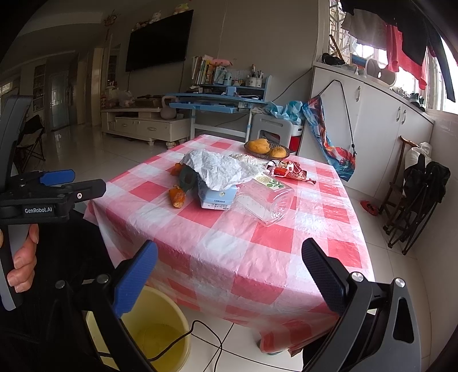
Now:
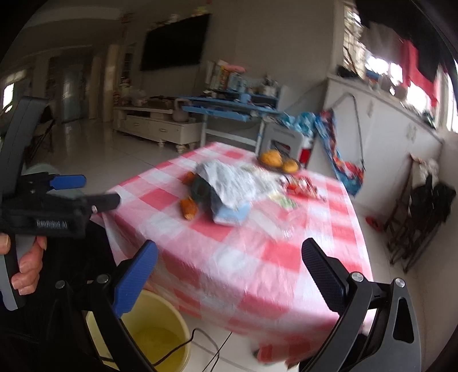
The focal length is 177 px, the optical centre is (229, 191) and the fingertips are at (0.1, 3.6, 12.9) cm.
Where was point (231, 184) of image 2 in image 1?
[217, 169]
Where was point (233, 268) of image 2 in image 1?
[222, 251]
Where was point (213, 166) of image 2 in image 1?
[199, 155]
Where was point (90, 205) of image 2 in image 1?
[75, 192]
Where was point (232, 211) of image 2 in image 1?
[218, 195]
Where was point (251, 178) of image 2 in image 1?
[237, 163]
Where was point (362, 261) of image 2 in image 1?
[357, 240]
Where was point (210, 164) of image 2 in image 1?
[196, 153]
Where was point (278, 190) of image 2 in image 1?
[265, 173]
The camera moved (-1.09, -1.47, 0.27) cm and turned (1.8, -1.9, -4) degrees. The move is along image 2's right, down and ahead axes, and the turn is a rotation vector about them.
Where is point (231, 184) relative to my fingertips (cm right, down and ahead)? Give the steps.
In image 1: (217, 169)
Lens distortion: small
Without the rotation = (217, 169) rotated by (-1.8, 1.9, 4) degrees = (224, 174)
Shift in y = 174 − 184 = -10 px
Pixels from centre = 174 − 191 = -17 px
Depth = (focal length × move down − pixels from centre × move ahead) / shift = (177 × (-1.47) − (-17) × 0.27) / (-10) = (-260.19 − (-4.59)) / (-10) = -255.6 / (-10) = 25.6 cm
Right of the camera = (x − centre x) × depth / focal length = (231 − 229) × 25.6 / 177 = 0.3 cm
Down from the camera = (y − centre y) × depth / focal length = (184 − 191) × 25.6 / 177 = -1.0 cm
Offset = (right, down, depth) − fingertips = (0.3, -1.0, 25.6) − (0.1, 3.6, 12.9) = (0.2, -4.6, 12.7) cm
Would the fingertips close on that exact spot? no
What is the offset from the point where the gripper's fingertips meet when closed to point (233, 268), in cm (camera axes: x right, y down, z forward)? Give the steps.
In image 1: (222, 251)
Lens distortion: too large to triangulate
Depth by eye ≈ 19.9 cm
Right of the camera ≈ 0.5 cm
Down from the camera ≈ 9.3 cm
Offset = (right, down, depth) − fingertips = (0.5, 9.3, 19.9) − (0.1, 3.6, 12.9) = (0.4, 5.7, 7.0) cm
Would the fingertips close on that exact spot? no
